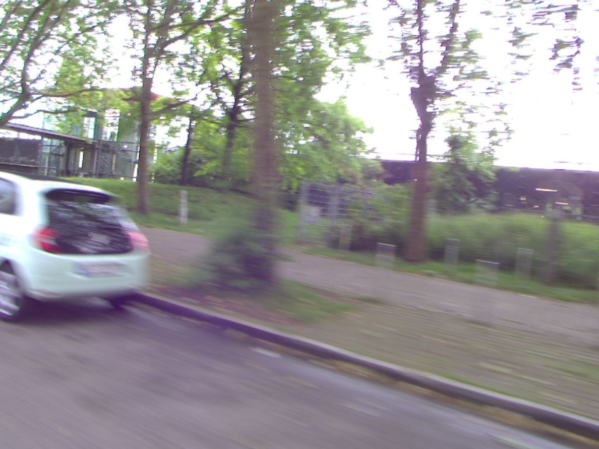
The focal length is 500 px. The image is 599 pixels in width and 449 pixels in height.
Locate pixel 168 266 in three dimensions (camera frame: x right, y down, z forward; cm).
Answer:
(-249, 76, 945)

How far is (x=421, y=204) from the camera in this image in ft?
43.9

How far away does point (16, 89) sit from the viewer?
97.3 feet

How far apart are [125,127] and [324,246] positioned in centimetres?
1309

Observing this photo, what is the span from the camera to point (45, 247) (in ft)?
17.1

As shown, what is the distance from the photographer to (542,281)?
1276cm

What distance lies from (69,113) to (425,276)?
28694mm

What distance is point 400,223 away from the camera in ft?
49.4

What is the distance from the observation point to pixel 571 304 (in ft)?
33.1

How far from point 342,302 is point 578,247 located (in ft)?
34.0

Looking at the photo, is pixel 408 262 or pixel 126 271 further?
pixel 408 262

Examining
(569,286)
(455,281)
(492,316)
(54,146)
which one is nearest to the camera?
(492,316)

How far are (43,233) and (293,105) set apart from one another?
18183 millimetres

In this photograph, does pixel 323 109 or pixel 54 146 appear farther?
pixel 54 146

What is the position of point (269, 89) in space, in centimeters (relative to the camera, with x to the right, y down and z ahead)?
(-45, -194, 735)

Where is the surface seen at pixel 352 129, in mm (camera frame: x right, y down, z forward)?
(2737, -4786, 25812)

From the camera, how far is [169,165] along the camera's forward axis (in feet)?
130

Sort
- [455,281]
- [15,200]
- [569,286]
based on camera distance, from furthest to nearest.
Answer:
[569,286]
[455,281]
[15,200]

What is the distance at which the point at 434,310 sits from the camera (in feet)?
26.3

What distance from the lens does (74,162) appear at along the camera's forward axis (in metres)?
49.4

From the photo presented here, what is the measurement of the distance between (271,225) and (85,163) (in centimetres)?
5043

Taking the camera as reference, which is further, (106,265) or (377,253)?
(377,253)

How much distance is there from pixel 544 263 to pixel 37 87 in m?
31.4
